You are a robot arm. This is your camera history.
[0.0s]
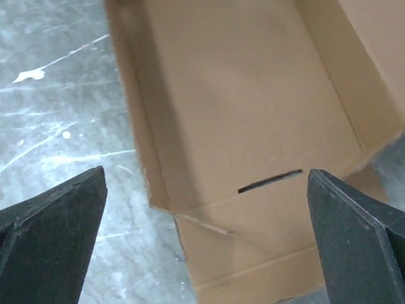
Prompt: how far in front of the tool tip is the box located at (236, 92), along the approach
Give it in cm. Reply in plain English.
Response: 17.4cm in the pointing direction.

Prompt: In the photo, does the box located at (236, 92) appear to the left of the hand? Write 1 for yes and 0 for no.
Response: 0

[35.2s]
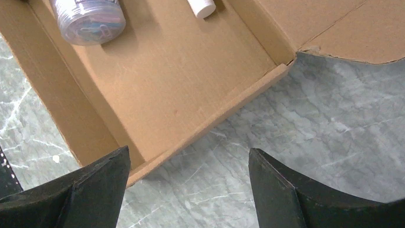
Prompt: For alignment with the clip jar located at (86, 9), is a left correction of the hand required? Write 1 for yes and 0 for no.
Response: 1

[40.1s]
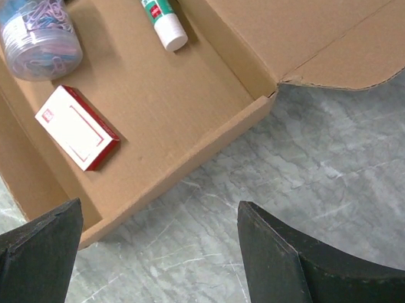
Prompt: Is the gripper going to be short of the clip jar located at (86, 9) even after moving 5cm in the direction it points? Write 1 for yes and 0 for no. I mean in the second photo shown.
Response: 1

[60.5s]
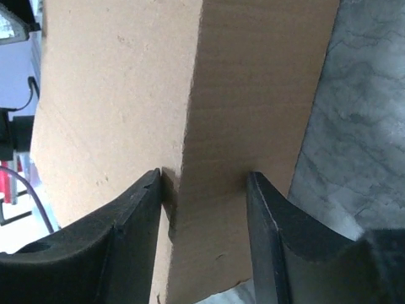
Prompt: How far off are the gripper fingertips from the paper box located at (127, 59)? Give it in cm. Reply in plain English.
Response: The fingertips are 6.5cm from the paper box located at (127, 59).

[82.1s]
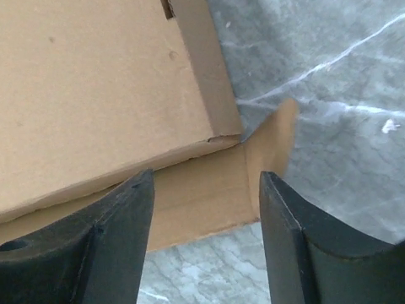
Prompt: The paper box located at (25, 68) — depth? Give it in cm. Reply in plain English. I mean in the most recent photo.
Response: Close to 20.0cm.

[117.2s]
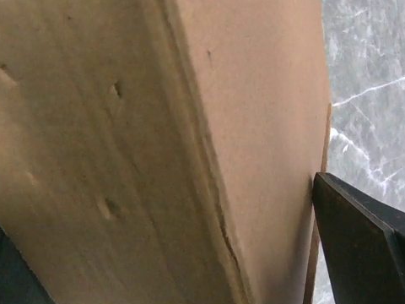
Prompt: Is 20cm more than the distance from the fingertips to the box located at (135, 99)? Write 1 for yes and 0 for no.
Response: 1

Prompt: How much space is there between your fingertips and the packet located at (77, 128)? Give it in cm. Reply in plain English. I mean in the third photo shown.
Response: approx 15.6cm

